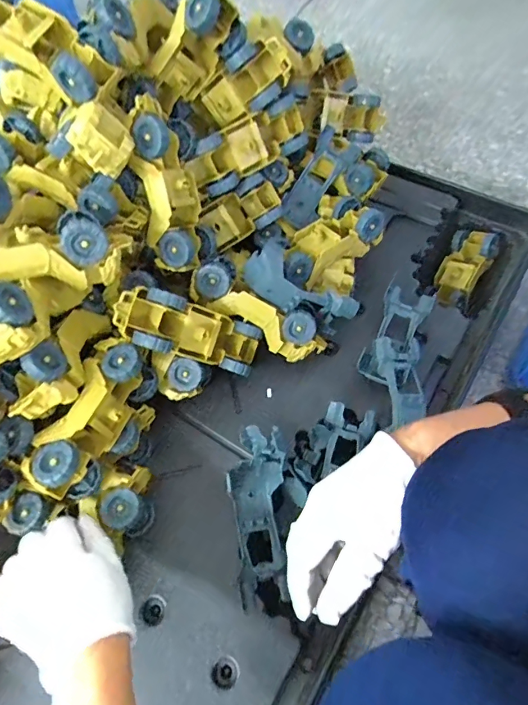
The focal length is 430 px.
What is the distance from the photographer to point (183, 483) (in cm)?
49.2

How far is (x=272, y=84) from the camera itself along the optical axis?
19.06 inches

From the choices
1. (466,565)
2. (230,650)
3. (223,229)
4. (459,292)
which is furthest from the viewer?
(459,292)

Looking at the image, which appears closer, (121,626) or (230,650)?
(121,626)

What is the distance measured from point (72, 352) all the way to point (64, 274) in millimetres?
81

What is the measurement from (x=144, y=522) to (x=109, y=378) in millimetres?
159

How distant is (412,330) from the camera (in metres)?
0.535

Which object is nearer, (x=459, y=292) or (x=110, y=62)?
(x=110, y=62)

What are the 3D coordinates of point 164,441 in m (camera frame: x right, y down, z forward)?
(-0.117, 0.105, 0.510)

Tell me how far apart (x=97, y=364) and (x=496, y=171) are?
2.498ft

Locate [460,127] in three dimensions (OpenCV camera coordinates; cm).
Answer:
(36.8, -42.1, 80.7)

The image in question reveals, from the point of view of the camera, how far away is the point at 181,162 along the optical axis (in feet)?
1.580

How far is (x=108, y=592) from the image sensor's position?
34.6 centimetres

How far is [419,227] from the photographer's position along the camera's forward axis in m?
0.625

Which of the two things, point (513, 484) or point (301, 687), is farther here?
point (301, 687)

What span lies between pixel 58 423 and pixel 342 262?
0.368 meters

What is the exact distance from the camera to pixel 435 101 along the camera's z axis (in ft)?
2.817

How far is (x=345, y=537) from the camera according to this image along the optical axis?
0.992 ft

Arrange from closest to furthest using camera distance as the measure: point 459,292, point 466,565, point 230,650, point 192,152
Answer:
point 466,565
point 230,650
point 192,152
point 459,292

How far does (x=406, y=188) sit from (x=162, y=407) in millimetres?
475

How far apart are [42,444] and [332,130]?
1.631 feet

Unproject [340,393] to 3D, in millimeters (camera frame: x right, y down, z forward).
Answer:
(96, 51, 542)

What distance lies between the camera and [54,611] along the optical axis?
34.3 cm
